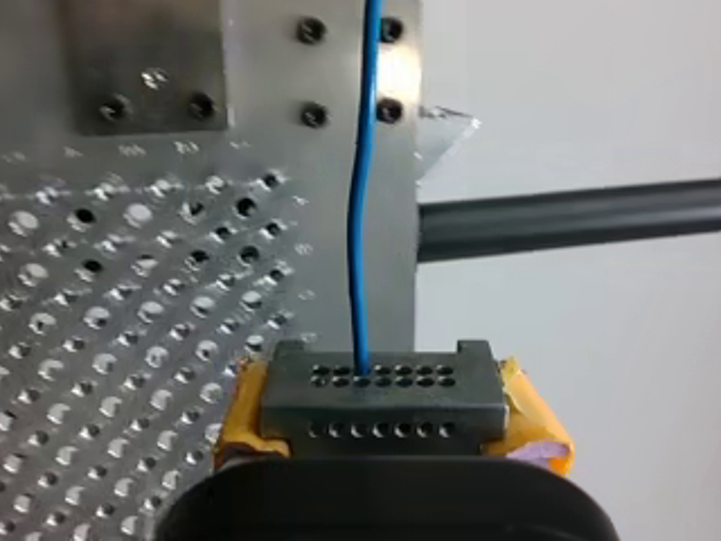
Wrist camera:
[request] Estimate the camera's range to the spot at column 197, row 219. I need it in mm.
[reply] 266
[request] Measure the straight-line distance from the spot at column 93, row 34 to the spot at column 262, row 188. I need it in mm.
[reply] 78
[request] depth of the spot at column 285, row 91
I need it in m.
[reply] 0.259
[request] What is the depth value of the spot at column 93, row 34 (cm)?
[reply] 23.5
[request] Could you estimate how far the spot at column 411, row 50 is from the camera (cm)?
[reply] 26.2
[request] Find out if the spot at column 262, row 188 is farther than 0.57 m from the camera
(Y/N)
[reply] N.
